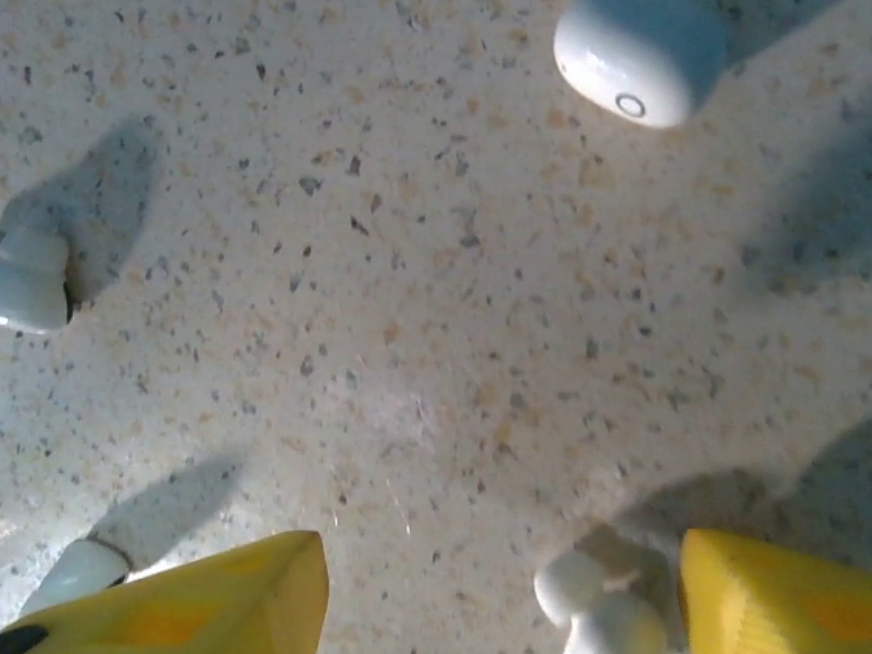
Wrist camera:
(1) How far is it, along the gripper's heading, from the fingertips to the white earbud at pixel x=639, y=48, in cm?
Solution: 1.1 cm
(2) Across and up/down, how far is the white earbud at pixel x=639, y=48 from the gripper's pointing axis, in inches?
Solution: right: 0.6 in / up: 2.8 in
